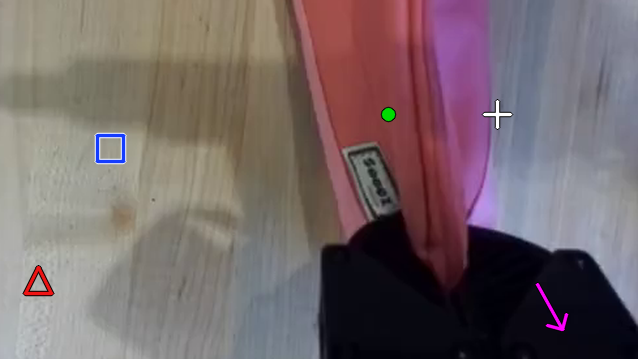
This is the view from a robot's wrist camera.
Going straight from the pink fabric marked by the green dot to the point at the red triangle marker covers 17.0cm.
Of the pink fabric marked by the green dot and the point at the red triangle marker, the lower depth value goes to the pink fabric marked by the green dot.
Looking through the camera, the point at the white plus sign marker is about 26.2cm away.
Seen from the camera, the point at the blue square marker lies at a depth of 21.6cm.
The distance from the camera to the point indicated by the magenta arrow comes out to 12.4cm.
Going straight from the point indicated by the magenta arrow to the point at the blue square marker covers 19.1cm.
